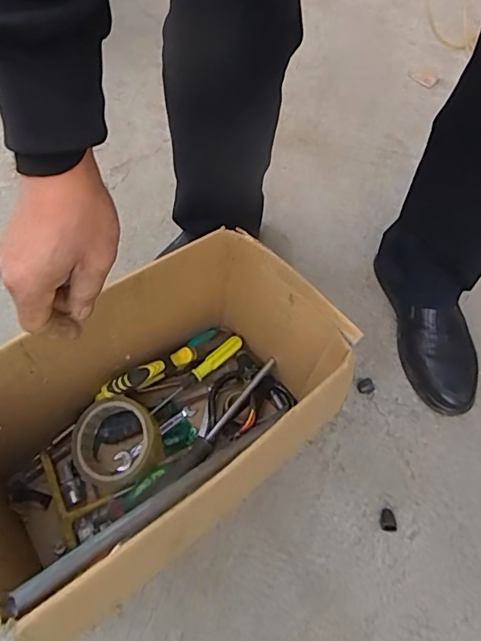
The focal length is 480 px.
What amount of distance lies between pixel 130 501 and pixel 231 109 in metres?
0.449

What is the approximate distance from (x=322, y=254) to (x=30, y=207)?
1.914ft

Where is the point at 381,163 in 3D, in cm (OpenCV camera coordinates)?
(27.6, -31.2, 91.6)

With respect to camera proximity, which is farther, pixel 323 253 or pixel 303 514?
pixel 323 253

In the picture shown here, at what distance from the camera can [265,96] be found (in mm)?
502

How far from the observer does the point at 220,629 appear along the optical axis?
1.966ft

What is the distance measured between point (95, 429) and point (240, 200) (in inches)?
13.60

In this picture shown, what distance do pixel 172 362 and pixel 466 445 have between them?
0.406m

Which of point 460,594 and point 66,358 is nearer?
point 66,358

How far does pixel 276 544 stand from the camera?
637 mm

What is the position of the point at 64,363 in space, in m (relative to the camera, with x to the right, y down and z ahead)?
(-0.189, 0.040, 0.531)

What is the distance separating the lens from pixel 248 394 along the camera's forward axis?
645 millimetres

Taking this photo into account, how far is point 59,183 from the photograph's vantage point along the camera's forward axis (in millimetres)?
293

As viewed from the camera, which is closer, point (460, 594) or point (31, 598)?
point (31, 598)

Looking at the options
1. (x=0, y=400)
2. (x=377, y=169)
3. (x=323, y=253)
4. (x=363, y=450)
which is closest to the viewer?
(x=0, y=400)

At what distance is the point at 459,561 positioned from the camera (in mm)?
645

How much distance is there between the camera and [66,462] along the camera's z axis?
2.023 ft

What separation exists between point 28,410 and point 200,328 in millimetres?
251

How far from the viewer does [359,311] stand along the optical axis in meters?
0.773

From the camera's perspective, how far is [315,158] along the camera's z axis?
3.082ft

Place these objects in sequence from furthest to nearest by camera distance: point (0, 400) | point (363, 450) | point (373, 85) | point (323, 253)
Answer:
point (373, 85), point (323, 253), point (363, 450), point (0, 400)

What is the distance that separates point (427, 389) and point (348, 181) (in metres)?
0.414

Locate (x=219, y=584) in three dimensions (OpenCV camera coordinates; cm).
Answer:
(-2.6, 28.9, 62.1)
